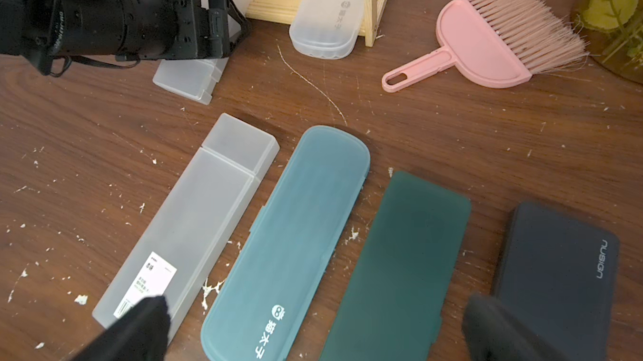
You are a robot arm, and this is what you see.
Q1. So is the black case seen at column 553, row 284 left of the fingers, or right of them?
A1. Going by the photo, right.

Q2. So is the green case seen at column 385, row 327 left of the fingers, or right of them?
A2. Going by the photo, right.

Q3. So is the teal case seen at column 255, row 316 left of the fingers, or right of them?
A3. Going by the photo, left.

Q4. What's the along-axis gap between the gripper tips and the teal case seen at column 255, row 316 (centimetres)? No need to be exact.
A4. 12 centimetres forward.

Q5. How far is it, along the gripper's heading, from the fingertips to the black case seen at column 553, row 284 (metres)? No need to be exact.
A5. The black case seen at column 553, row 284: 0.10 metres.

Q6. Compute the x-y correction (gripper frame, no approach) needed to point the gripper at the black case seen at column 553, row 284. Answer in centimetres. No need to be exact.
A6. To center the black case seen at column 553, row 284 on the tool axis, the gripper moves 18 centimetres right and 11 centimetres down.

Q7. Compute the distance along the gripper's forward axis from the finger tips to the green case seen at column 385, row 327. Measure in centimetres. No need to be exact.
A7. Roughly 10 centimetres.

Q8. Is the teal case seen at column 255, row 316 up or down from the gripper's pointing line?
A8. For pointing at the teal case seen at column 255, row 316, the required vertical shift in the gripper frame is down.

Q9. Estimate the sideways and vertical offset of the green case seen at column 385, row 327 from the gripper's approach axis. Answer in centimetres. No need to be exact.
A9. It's 6 centimetres right and 15 centimetres down in the gripper's frame.

